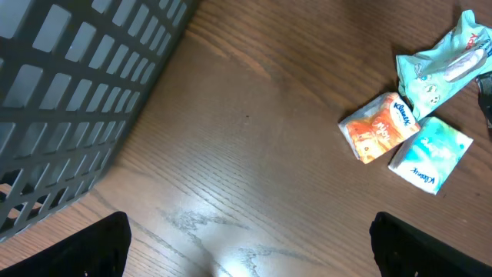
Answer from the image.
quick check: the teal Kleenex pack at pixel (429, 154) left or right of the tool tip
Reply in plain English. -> Easy: right.
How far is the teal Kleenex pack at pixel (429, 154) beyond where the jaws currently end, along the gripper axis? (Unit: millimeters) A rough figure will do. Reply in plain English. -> Around 167 millimetres to go.
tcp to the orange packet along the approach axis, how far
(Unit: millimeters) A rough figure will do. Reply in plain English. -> Around 180 millimetres to go.
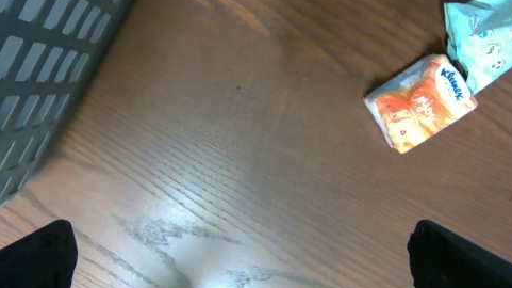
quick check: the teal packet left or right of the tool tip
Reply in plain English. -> Easy: right.
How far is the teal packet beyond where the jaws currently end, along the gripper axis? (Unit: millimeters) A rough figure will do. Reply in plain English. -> Around 200 millimetres to go.
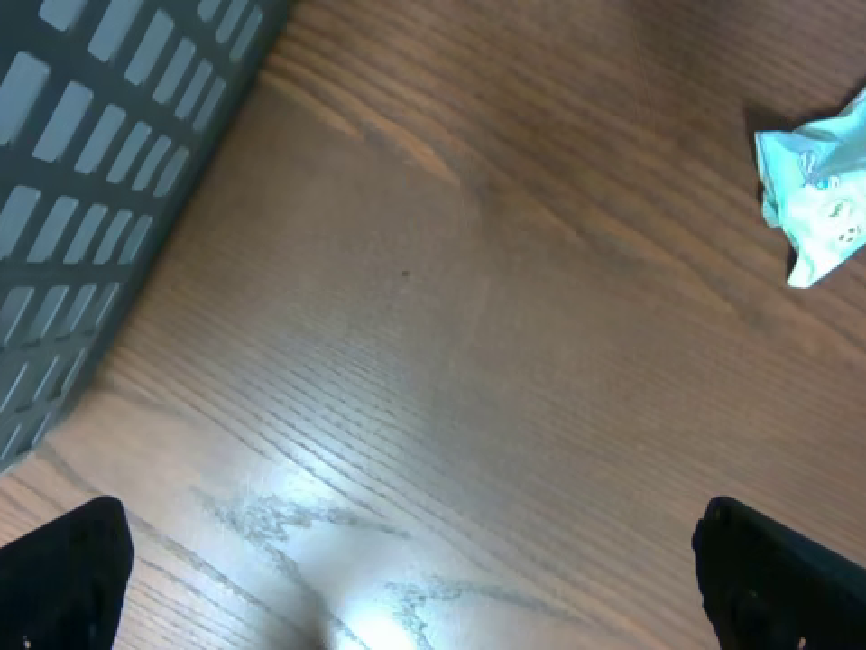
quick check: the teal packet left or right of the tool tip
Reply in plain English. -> Easy: right.
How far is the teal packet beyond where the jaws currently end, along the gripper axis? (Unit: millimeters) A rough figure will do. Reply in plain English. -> Around 199 millimetres to go.
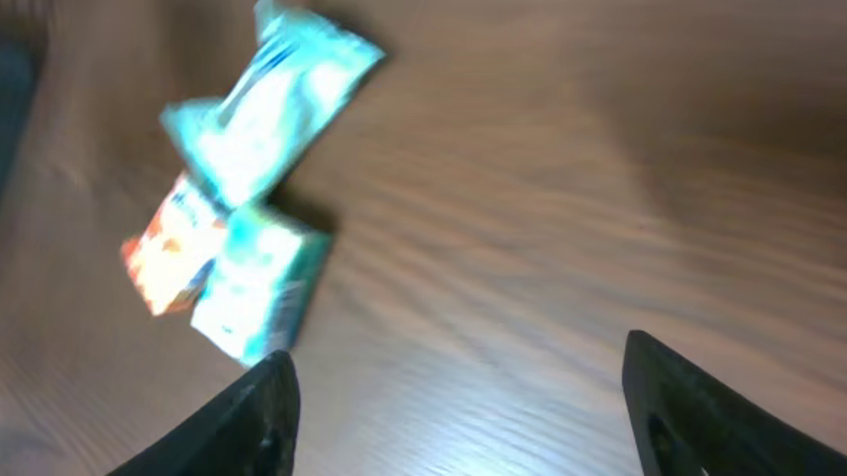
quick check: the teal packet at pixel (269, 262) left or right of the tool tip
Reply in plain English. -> Easy: left.
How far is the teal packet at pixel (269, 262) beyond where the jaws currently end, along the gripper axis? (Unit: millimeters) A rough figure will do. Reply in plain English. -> Around 137 millimetres to go.
